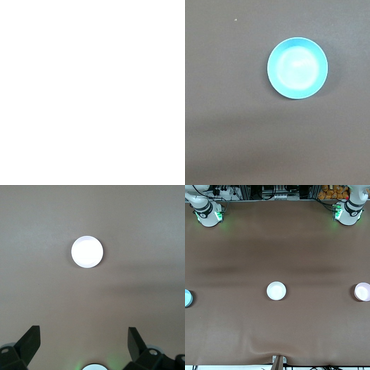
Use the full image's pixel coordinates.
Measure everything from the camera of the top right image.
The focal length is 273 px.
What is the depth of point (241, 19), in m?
0.561
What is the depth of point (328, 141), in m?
0.609
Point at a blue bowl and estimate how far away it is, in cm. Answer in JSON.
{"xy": [298, 68], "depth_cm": 57.7}
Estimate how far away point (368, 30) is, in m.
0.558
